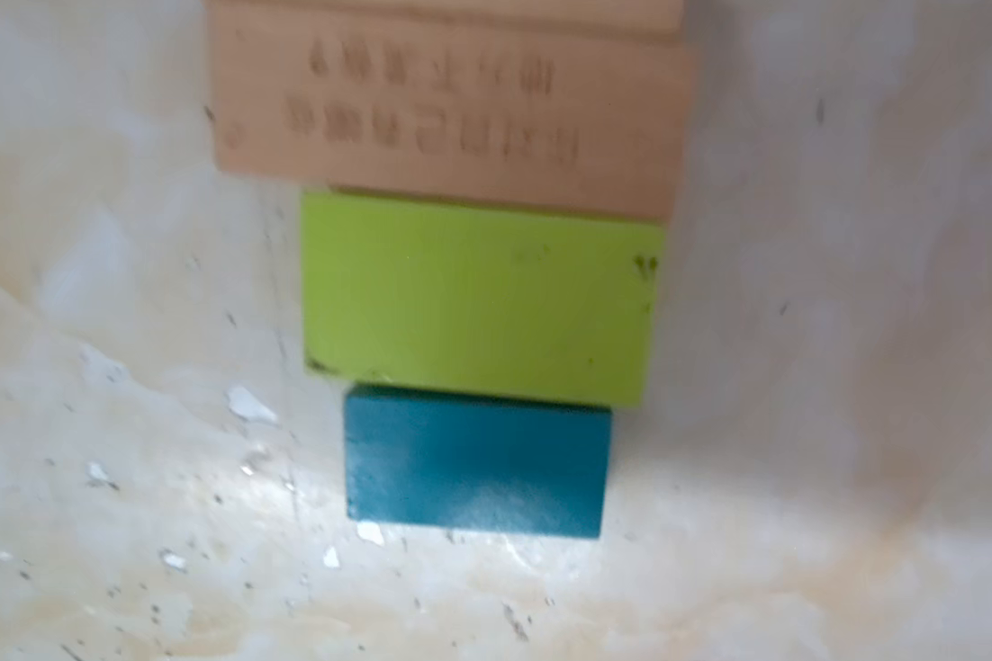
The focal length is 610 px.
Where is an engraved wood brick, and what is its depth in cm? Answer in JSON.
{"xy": [365, 102], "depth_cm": 9.5}
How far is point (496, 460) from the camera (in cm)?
11.3
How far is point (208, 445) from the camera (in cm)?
12.9
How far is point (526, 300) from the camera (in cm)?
10.4
